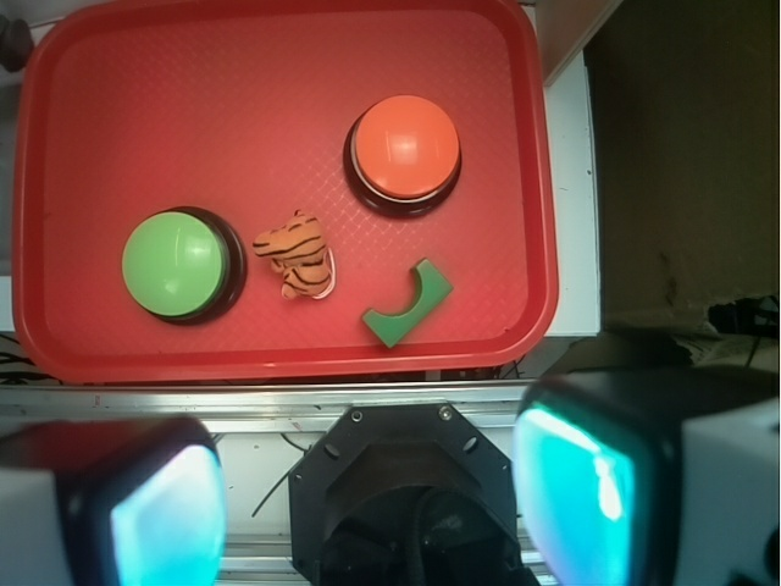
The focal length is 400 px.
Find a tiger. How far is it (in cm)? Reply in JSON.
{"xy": [294, 253], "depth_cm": 26.5}
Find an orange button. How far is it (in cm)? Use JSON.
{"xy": [405, 151], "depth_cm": 26.7}
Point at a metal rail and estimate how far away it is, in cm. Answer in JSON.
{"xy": [305, 401], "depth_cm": 29.3}
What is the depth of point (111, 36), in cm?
30.6
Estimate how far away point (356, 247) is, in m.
0.304
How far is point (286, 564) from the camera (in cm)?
28.9
